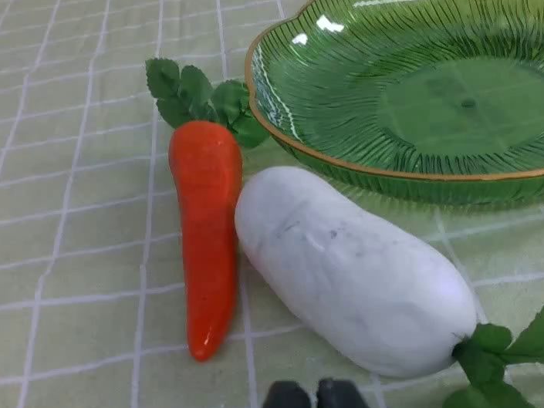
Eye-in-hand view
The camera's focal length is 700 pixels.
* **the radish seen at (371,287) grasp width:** 4.9 centimetres
